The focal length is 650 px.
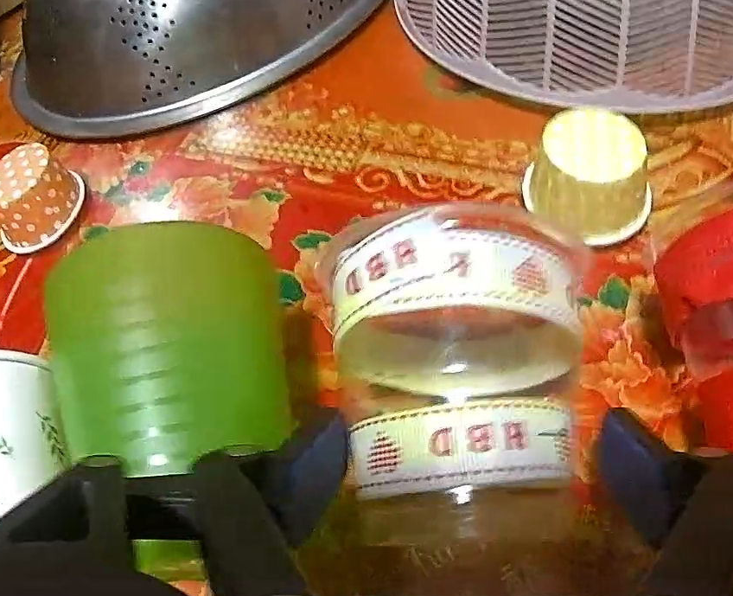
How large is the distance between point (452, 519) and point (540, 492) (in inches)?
0.80

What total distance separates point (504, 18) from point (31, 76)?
0.870 feet

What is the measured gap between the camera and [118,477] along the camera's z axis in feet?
0.303

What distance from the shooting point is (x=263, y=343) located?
0.155 metres

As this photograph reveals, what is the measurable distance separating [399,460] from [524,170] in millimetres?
147

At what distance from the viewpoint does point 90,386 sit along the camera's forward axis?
0.479 ft

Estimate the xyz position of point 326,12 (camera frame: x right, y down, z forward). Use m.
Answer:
(-0.024, -0.144, 0.306)

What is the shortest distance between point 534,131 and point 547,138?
0.150 ft

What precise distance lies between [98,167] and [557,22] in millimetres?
218

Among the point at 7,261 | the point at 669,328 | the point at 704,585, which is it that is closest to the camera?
the point at 704,585

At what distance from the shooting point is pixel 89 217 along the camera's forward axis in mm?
272

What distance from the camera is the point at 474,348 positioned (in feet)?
0.450

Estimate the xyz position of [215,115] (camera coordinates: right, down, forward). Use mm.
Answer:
(-73, -85, 291)

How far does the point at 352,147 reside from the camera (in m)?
0.264

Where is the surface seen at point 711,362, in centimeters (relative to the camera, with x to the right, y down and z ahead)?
(8.5, 1.7, 14.3)

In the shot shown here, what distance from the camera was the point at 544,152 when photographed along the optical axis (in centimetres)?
20.8

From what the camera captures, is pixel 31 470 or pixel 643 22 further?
pixel 643 22

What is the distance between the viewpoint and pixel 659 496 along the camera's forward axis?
0.097m

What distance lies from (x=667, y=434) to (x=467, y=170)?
0.126 m

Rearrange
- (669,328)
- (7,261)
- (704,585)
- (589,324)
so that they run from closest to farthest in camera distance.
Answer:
(704,585) < (669,328) < (589,324) < (7,261)

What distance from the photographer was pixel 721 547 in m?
0.066

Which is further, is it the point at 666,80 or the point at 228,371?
the point at 666,80

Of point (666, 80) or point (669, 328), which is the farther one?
point (666, 80)
